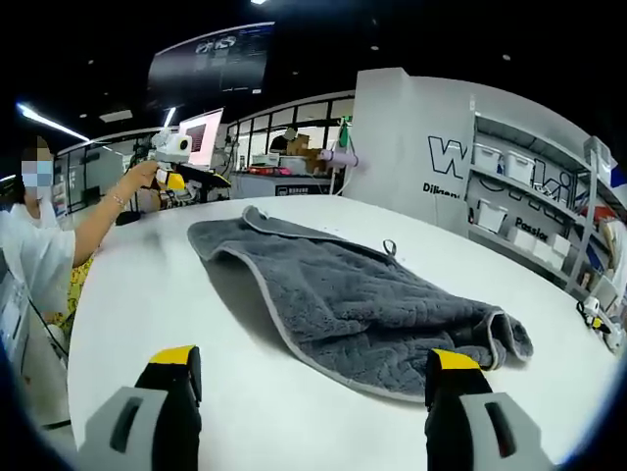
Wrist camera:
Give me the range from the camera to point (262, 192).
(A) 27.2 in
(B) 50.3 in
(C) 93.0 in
C

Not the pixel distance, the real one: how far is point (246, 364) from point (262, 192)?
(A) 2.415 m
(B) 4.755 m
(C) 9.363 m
A

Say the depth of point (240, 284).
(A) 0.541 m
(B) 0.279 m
B

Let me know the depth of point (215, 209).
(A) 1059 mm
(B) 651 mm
B

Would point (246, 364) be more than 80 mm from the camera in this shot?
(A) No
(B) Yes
B

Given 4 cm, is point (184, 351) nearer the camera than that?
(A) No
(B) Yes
A

